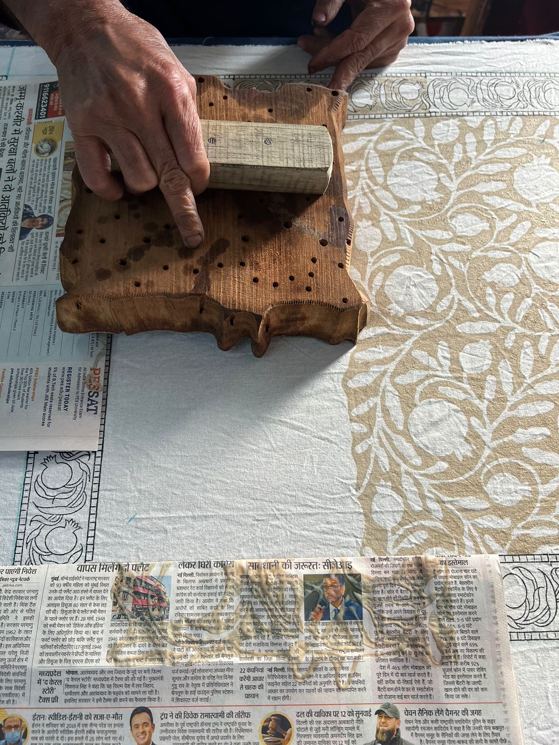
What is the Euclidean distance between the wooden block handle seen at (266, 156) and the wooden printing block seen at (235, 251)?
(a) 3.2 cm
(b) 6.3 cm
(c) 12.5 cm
b
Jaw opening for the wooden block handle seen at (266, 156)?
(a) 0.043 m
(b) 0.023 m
a
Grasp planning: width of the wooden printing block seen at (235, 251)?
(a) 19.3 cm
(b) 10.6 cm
a
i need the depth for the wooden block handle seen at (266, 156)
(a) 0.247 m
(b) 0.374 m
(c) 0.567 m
c
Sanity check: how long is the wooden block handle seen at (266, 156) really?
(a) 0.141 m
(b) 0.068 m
a
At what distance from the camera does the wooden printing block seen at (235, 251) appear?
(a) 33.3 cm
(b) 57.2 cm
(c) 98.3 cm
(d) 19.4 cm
b
